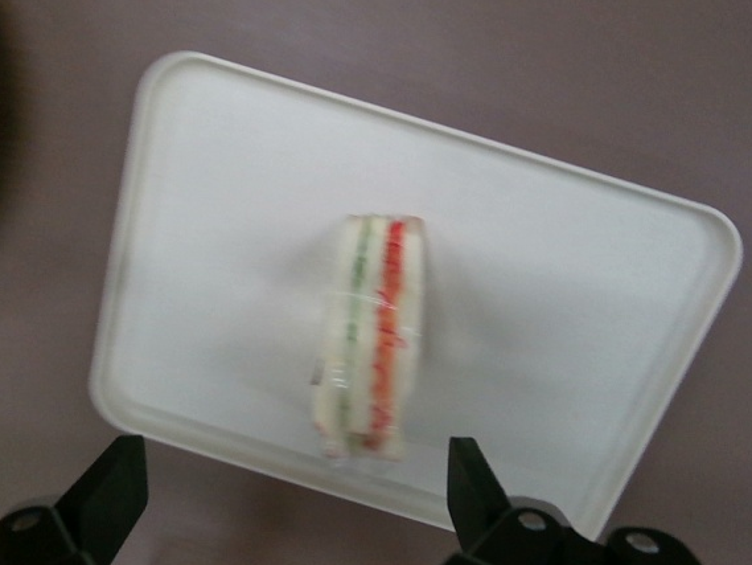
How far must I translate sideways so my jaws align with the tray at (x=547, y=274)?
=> right: 5.8 inches
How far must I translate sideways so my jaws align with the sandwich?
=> right: 1.2 inches
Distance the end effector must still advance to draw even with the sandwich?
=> 5.2 inches
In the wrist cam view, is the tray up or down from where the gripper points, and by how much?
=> up: 1.1 inches
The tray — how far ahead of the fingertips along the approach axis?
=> 6.7 inches
